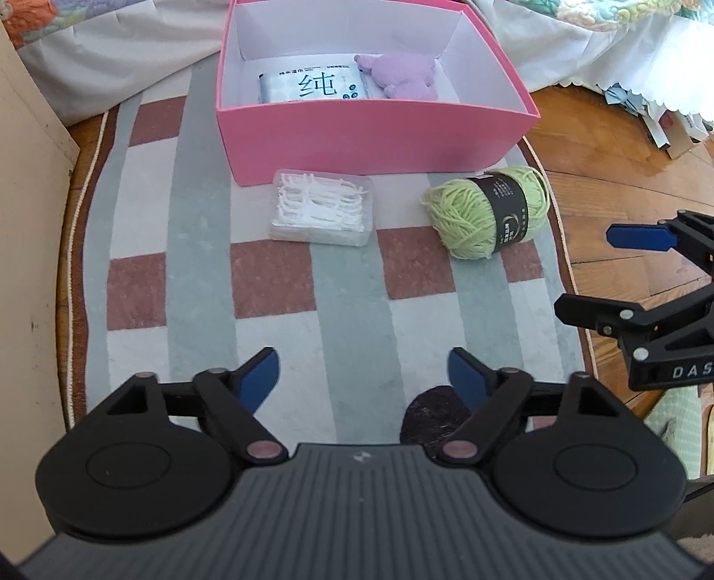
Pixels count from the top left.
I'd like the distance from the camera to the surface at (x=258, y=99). 327 millimetres
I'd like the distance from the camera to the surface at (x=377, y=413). 265 millimetres
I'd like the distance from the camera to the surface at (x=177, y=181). 289 millimetres
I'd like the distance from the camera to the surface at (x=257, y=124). 219 millimetres
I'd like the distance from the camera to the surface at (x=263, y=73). 330 millimetres
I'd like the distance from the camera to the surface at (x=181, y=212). 281 millimetres
